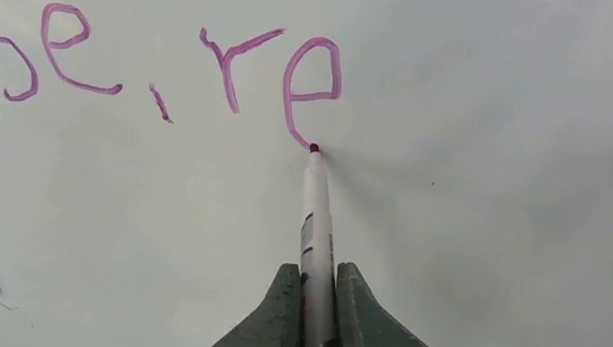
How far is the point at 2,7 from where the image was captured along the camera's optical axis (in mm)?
194

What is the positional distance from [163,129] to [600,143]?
0.508ft

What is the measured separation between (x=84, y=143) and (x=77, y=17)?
54 millimetres

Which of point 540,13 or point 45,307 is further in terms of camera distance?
point 45,307

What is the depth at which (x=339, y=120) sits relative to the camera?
0.588 feet

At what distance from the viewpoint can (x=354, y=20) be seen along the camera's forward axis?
0.16 metres

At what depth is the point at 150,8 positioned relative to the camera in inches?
6.99

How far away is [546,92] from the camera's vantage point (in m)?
0.15

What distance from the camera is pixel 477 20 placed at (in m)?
0.15

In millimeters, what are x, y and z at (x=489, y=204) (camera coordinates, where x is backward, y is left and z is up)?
(-181, -66, -11)

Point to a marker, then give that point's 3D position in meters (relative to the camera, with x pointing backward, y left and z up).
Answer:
[314, 213], at (-0.158, -0.003, -0.013)

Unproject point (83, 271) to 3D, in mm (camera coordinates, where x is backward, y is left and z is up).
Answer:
(-267, 116, -52)

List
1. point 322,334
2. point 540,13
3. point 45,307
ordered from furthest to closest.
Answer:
point 45,307, point 540,13, point 322,334

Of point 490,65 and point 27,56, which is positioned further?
point 27,56

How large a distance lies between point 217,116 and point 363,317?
11.5 centimetres

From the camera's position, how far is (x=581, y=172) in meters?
0.17

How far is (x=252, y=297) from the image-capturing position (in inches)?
9.56
